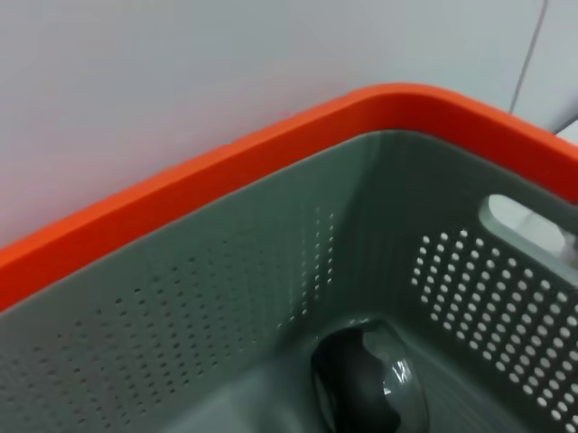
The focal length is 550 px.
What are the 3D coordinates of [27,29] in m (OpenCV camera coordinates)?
(-0.080, -0.060, 0.174)

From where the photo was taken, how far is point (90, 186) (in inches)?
8.88

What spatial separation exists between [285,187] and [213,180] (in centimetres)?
4.5

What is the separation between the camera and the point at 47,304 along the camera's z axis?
0.23 m

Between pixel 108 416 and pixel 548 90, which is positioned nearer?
pixel 108 416

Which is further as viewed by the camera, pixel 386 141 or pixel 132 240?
pixel 386 141

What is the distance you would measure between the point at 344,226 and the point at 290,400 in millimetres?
123

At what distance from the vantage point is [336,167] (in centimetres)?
29.6

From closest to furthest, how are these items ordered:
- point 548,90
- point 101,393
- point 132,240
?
point 132,240 → point 101,393 → point 548,90

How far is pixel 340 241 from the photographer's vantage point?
34.2 centimetres

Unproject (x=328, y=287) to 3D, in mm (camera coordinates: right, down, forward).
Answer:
(30, 45, 369)

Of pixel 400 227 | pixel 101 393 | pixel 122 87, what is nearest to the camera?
pixel 122 87

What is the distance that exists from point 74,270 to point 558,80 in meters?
0.45

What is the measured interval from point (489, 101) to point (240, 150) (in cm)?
25.2

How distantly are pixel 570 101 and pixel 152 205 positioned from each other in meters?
0.47

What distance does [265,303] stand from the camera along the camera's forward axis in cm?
33.7

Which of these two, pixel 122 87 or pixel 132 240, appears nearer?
pixel 122 87

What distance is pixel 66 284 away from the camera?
0.23 meters

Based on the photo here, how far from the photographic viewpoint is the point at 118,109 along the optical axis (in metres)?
0.21

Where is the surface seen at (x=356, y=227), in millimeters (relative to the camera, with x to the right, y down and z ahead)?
(45, 4, 338)

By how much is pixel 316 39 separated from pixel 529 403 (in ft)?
0.83

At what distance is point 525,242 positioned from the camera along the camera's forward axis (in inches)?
11.50

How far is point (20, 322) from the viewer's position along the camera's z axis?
0.22 m
